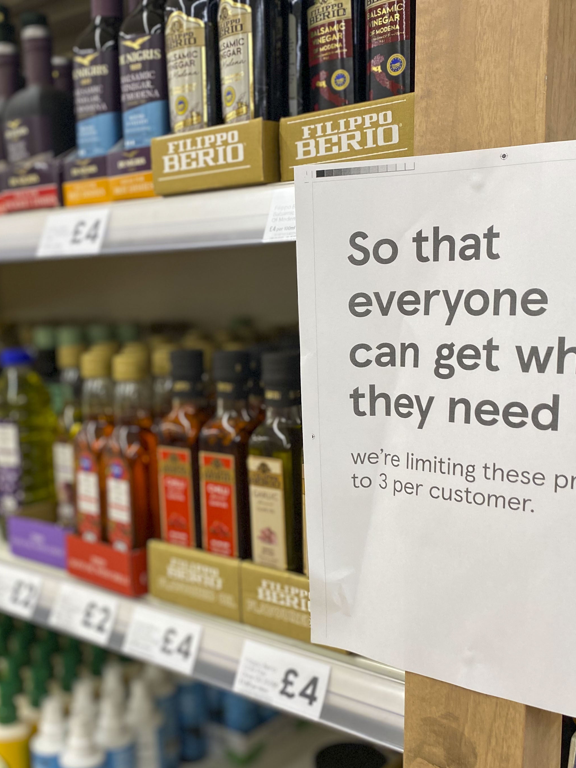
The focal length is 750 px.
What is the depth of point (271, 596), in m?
0.895
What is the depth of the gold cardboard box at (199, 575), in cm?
97.9
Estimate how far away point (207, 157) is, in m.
0.855
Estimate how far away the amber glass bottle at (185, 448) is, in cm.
101.7
